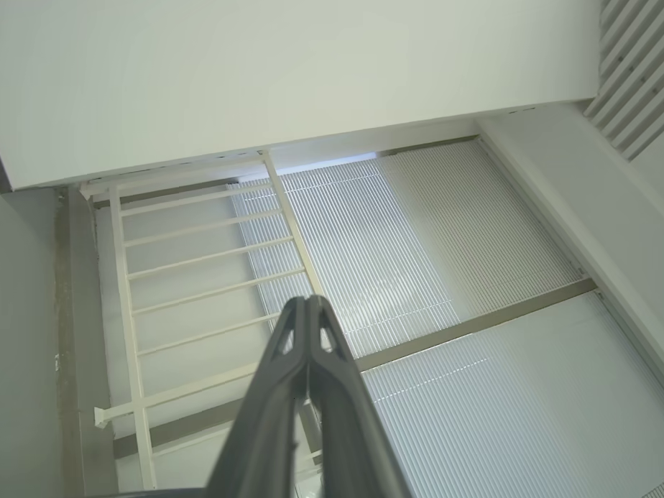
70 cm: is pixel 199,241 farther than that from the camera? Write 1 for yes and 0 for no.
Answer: 1
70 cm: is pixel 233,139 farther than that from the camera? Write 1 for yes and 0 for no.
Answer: 1
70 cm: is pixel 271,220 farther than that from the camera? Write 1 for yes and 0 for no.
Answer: 1
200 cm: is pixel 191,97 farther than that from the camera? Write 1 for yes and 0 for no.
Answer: 0
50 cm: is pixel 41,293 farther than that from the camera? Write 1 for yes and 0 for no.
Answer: 1
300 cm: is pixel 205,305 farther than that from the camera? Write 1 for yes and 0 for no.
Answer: 0
